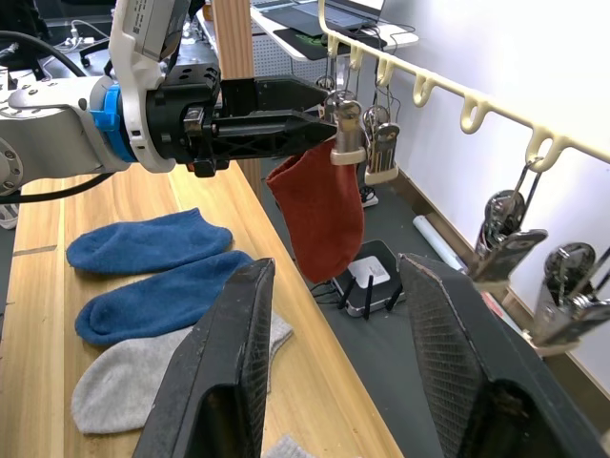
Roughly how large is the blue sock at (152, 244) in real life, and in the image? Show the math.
Real size ≈ 17.8 cm
Edge pixels: (68, 260), (227, 230)
Size in pixels = √((227 − 68)² + (260 − 230)²) = 162 px
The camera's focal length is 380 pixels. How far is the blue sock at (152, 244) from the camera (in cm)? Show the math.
Distance = focal length × real size ÷ size in pixels = 380 × 17.8 ÷ 162 = 41.8 cm
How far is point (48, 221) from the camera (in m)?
0.476
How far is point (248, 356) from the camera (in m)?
0.065
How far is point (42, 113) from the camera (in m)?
0.224
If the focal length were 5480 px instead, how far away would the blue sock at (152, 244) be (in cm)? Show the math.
Distance = focal length × real size ÷ size in pixels = 5480 × 17.8 ÷ 162 = 602.1 cm
